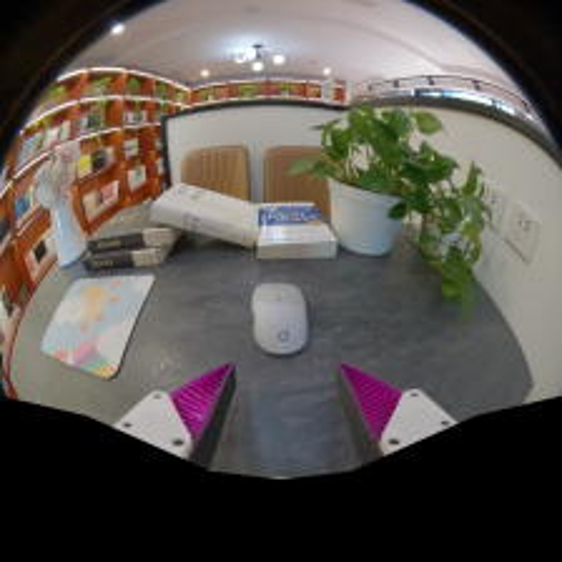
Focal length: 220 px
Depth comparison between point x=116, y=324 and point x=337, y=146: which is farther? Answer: point x=337, y=146
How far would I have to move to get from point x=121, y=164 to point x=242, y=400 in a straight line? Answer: 2.610m
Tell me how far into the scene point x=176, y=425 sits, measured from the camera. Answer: 0.071m
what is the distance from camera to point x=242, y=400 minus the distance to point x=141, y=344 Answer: -0.041m
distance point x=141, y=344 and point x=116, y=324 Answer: 0.068m
